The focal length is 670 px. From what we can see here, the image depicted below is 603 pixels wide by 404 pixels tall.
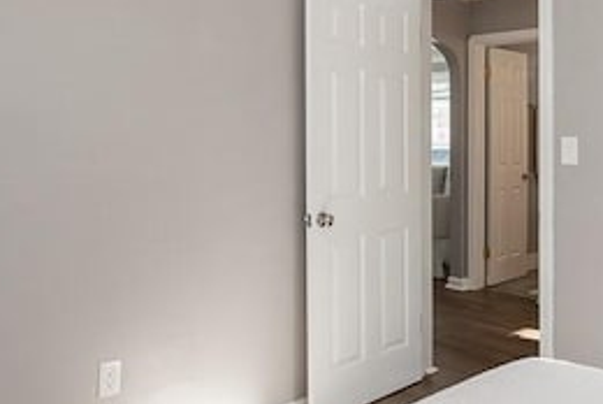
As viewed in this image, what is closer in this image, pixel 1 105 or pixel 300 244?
pixel 1 105

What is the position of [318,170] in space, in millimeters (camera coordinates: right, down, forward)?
(92, -146, 3008)

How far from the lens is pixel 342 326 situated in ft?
10.3

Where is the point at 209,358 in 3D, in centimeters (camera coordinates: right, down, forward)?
(-34, 61, 283)

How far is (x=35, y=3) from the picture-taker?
91.2 inches

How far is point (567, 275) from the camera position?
2889mm

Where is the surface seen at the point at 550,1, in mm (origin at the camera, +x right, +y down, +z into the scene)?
(1125, -905, 2841)

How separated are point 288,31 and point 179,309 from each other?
1.24 m

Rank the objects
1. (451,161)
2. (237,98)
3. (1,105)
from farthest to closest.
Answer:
(451,161)
(237,98)
(1,105)

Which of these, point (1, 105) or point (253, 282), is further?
point (253, 282)

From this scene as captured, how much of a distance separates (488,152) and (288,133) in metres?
2.90

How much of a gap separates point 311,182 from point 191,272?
634 millimetres

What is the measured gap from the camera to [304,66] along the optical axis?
299cm

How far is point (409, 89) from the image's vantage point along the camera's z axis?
3.39m

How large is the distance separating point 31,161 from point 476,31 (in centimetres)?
395

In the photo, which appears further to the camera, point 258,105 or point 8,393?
point 258,105

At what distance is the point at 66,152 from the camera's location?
7.95ft

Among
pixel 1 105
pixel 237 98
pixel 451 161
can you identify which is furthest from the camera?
pixel 451 161

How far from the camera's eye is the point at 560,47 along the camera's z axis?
2.83 metres

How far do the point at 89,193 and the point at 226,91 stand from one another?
26.5 inches

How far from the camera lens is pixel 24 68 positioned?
2314 mm

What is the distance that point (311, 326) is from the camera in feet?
9.98

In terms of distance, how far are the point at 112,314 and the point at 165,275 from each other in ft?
0.77
